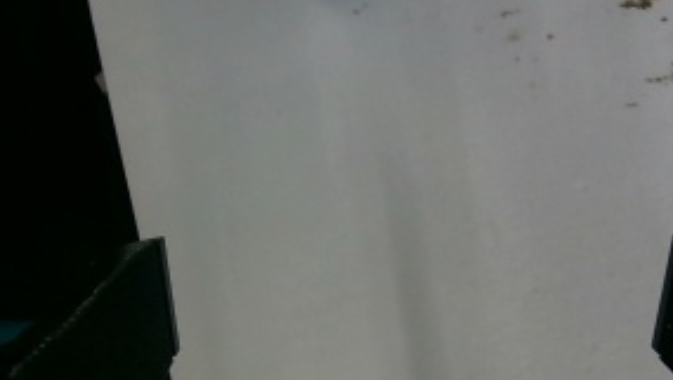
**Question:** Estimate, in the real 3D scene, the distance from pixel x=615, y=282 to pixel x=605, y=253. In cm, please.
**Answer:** 1.3 cm

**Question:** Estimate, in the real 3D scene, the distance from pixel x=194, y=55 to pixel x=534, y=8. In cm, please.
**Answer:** 15.2 cm

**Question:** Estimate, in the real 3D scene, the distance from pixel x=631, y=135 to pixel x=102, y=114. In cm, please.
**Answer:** 28.1 cm

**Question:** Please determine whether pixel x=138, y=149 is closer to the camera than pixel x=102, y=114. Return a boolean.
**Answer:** true

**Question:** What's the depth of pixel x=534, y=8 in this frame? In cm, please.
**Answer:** 22.1 cm

